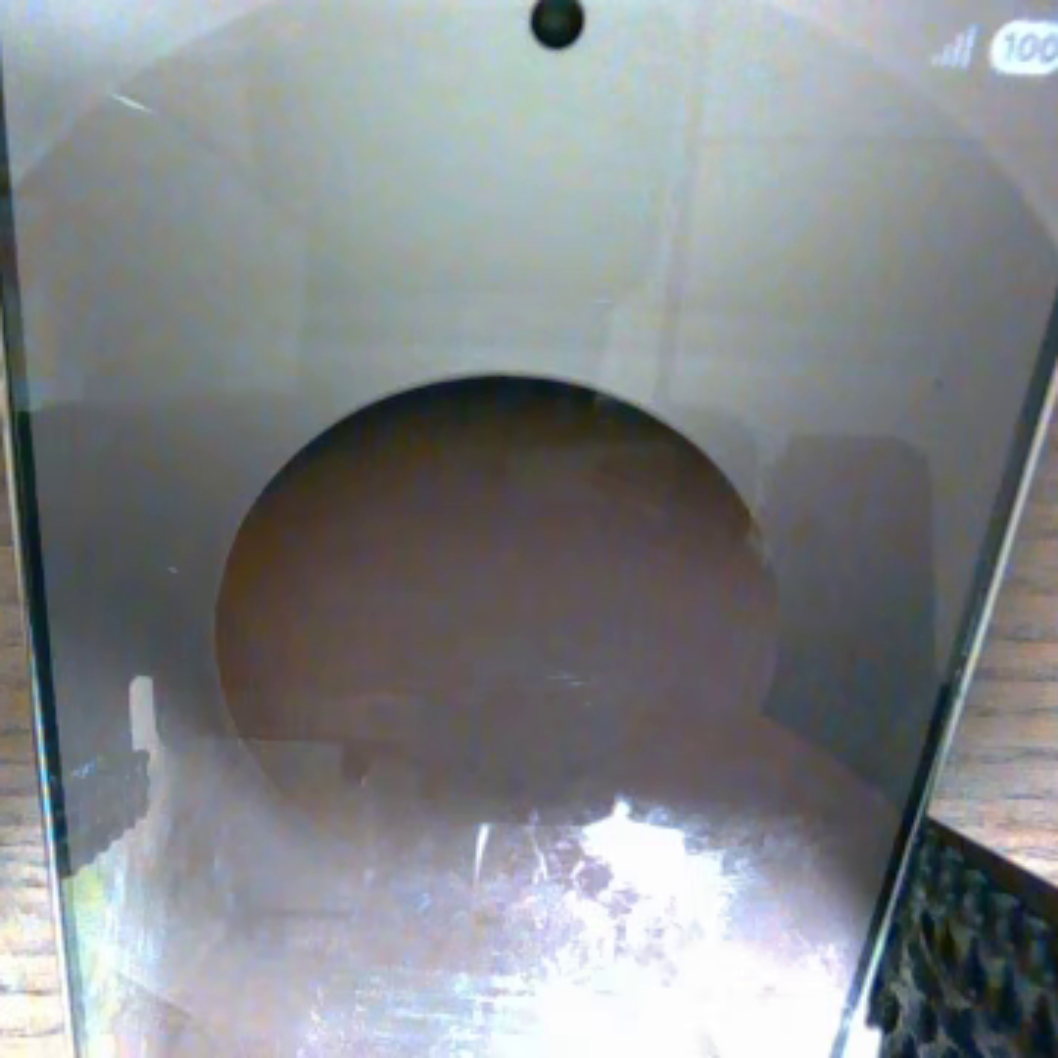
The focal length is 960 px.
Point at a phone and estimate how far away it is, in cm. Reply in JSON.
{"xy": [536, 307], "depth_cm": 7.7}
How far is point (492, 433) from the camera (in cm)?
8.1
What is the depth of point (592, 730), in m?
0.091
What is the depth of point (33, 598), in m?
0.086
